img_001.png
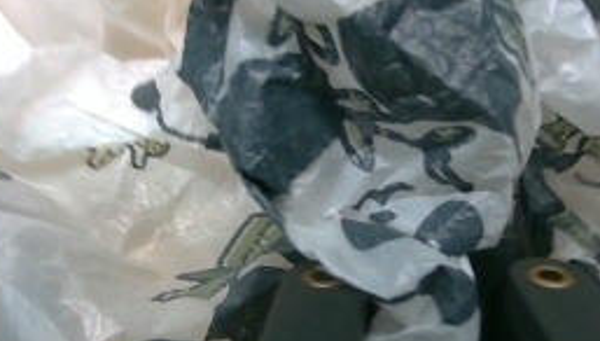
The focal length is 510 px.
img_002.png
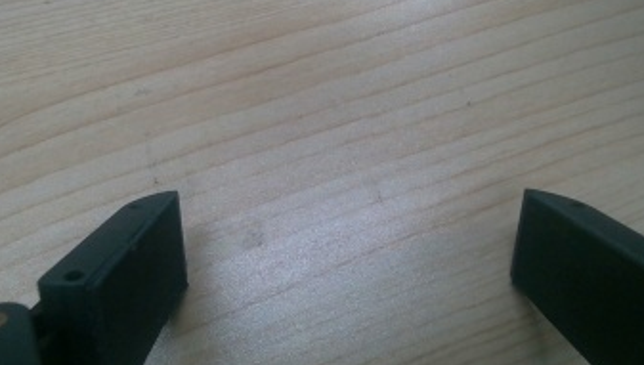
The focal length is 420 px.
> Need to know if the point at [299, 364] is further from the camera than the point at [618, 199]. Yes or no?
No
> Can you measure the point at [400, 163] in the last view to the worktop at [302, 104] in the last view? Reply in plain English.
Looks like 3.4 cm.
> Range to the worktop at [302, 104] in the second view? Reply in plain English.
Its depth is about 12.5 cm.
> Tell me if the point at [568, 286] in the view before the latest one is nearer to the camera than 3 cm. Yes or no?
No
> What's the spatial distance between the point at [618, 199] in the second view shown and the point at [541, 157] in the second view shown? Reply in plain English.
roughly 2.3 cm
